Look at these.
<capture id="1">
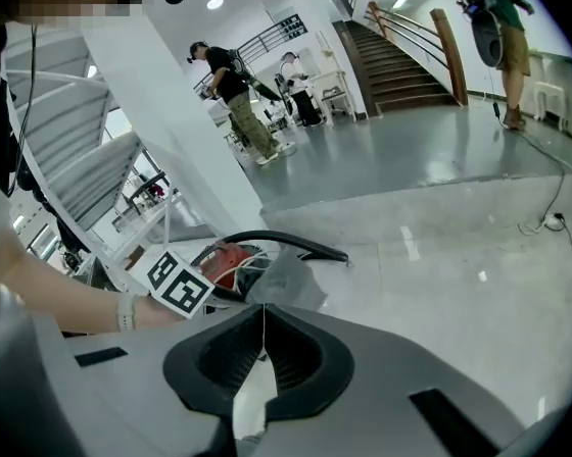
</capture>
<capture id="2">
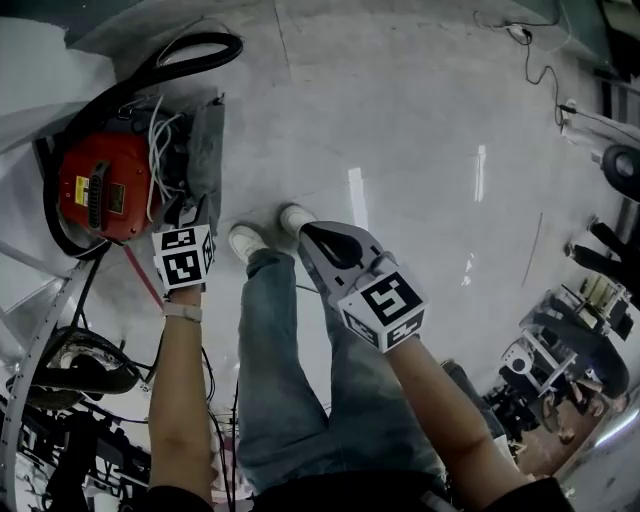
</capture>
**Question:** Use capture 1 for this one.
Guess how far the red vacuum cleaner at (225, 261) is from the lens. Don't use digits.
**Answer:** forty-two centimetres

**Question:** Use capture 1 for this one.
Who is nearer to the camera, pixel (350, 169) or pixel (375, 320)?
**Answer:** pixel (375, 320)

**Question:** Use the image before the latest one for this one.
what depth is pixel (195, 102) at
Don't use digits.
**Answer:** forty-eight centimetres

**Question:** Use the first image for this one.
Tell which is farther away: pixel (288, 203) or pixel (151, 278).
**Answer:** pixel (288, 203)

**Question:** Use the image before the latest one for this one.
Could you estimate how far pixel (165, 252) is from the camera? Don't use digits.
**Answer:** twenty-one centimetres

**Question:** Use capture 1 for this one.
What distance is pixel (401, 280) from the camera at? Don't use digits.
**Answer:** fifty-six centimetres

